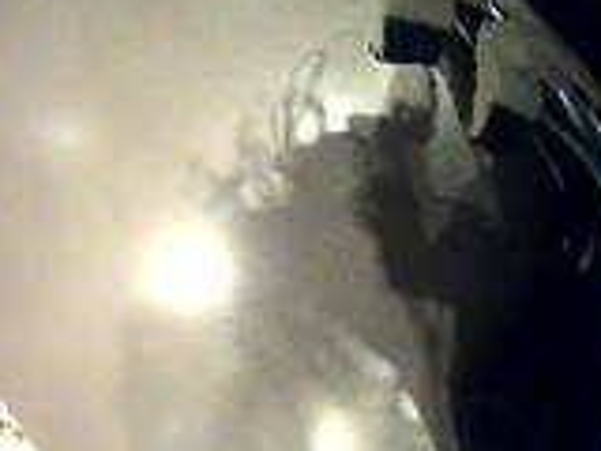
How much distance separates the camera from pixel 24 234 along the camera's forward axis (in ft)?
0.32

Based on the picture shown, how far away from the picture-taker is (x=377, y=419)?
3.72 inches

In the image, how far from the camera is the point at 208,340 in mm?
96

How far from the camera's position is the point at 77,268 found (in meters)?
0.10

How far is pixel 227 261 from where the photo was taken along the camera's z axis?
9.9 centimetres

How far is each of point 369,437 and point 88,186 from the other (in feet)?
0.51

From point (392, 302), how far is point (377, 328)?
1.0 cm

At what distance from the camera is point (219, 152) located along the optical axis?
10.4 cm

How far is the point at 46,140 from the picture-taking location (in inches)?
4.10

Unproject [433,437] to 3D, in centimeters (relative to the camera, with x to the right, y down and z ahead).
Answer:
(6.2, 7.4, 9.5)

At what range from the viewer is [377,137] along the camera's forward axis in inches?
4.17

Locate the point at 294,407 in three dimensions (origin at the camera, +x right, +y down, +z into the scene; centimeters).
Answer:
(0.2, 6.6, 9.4)

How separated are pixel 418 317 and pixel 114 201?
0.396ft

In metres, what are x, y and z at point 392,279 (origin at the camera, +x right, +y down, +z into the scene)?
(0.032, 0.016, 0.101)

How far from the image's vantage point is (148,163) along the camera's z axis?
0.337 feet

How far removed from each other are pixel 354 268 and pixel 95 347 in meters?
0.11

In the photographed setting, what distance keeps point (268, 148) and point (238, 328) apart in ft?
0.21
